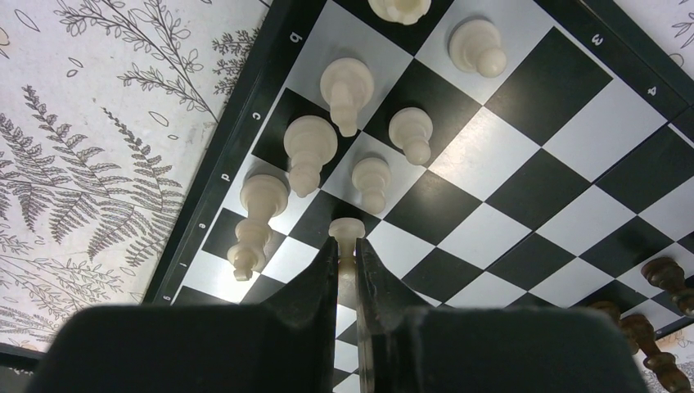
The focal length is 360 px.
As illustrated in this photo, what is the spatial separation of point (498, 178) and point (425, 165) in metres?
0.032

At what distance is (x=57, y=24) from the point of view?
0.126 m

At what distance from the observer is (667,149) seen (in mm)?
138

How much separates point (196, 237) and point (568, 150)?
16.5cm

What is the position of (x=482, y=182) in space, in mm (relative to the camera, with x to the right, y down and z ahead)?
(55, -7, 147)

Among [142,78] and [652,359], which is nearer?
[142,78]

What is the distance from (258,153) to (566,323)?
0.124 meters

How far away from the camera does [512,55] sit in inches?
4.59

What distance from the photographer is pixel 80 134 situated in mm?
153

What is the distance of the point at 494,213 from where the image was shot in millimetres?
157

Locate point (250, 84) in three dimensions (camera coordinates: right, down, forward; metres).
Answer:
(-0.035, -0.041, 0.124)

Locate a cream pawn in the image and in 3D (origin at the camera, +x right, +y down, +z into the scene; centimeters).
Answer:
(347, 231), at (-0.1, 1.3, 14.8)

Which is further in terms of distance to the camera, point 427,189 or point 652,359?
point 652,359

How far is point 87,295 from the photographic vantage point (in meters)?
0.221

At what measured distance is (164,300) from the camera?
196 mm

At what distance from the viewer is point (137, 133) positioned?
15.2 centimetres

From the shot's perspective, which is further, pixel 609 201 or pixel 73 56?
pixel 609 201

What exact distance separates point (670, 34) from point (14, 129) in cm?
26.4
